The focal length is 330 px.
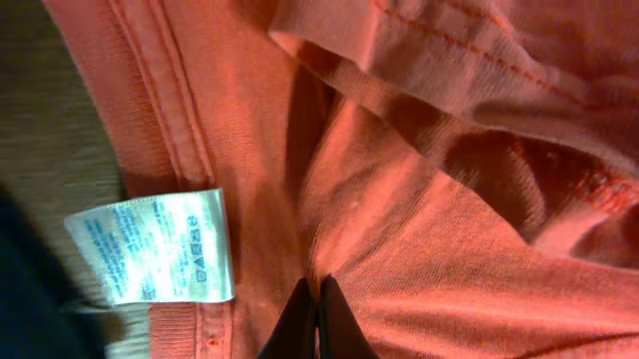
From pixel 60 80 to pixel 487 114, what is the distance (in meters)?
0.106

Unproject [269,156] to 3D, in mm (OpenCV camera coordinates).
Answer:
(-14, -6, 86)

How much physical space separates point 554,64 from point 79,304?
146 mm

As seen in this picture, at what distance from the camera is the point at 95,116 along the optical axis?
0.082m

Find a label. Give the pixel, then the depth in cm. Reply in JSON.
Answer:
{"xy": [161, 245], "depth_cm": 8.4}

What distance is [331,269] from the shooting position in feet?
0.297

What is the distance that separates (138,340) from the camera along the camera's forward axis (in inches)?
3.85

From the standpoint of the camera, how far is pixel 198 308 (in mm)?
92

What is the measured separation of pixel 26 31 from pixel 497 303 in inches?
5.71

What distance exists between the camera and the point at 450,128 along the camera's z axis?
85mm

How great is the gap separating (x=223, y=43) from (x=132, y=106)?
0.027m

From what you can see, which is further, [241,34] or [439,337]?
[439,337]

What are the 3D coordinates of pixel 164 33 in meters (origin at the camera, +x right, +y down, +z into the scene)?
(-0.036, -0.034, 0.075)

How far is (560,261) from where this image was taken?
0.097 meters

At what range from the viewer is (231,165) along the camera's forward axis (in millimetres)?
84

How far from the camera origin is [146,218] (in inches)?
3.25

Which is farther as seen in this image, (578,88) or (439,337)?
(439,337)
